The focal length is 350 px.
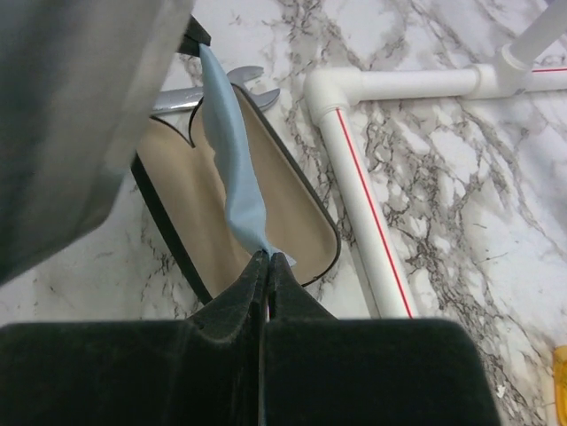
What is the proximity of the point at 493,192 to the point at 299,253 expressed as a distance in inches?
8.09

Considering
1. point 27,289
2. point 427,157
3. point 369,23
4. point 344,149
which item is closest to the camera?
point 27,289

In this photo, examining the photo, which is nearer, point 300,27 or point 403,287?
point 403,287

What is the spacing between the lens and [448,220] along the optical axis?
11.67 inches

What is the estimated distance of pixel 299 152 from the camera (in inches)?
11.67

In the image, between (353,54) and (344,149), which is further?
(353,54)

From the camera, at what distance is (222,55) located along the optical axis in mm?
325

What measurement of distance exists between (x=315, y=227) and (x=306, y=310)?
0.15 metres

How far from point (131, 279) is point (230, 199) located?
121 mm

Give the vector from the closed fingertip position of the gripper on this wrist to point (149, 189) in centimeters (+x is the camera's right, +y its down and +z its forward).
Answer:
(-7.7, -3.5, 6.0)

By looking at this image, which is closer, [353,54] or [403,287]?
[403,287]

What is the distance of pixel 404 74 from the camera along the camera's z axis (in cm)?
31.7

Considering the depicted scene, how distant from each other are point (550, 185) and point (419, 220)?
155mm

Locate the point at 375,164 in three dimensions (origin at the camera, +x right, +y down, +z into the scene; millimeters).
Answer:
(78, -45, 306)

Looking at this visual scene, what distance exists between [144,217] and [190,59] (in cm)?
16.0

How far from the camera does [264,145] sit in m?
0.25

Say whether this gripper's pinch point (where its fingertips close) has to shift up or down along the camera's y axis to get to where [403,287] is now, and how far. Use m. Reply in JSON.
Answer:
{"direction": "down", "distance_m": 0.029}

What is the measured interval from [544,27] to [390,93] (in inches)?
5.36

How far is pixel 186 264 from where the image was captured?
19.7 centimetres

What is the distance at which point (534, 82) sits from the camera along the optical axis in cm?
35.9

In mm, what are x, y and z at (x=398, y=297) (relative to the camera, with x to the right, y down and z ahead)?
(75, 55, 232)

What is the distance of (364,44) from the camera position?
0.36m

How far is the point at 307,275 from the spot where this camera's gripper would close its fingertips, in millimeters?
85

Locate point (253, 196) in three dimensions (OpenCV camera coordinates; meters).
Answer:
(-0.015, -0.009, 0.158)

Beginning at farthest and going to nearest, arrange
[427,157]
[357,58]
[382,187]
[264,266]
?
[357,58]
[427,157]
[382,187]
[264,266]

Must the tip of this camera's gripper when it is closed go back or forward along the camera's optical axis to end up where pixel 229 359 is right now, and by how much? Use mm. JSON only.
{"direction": "back", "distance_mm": 104}

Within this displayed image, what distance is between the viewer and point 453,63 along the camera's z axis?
0.38m
